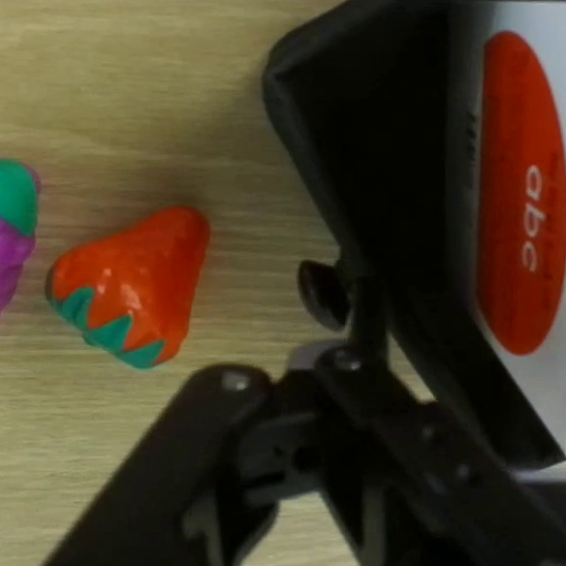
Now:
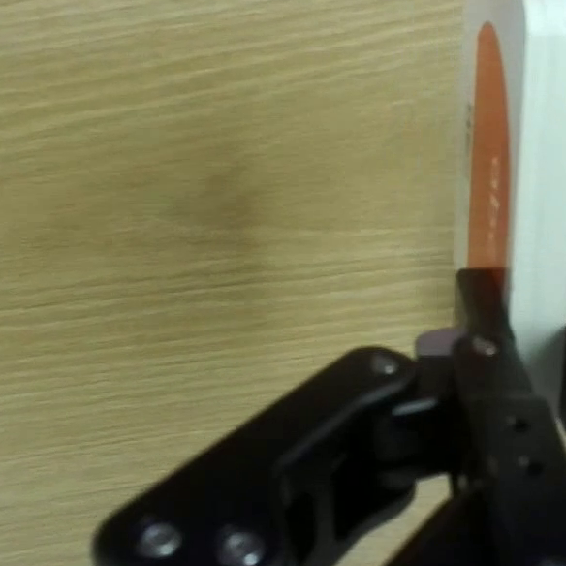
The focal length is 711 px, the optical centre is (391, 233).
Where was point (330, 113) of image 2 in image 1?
out of view
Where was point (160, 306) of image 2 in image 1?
out of view
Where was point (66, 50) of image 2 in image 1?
out of view
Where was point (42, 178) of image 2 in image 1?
out of view
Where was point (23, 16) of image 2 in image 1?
out of view
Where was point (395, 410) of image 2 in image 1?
on the gripper
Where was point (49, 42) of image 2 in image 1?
out of view
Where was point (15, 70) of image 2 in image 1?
out of view
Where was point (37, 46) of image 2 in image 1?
out of view
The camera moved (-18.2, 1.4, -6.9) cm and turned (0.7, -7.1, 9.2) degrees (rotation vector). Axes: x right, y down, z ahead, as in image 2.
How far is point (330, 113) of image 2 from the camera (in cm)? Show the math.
Same point in image 1: out of view, so can't triangulate
Estimated depth ≈ 29.5 cm
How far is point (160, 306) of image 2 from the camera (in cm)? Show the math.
Same point in image 1: out of view, so can't triangulate
Estimated depth ≈ 31.8 cm
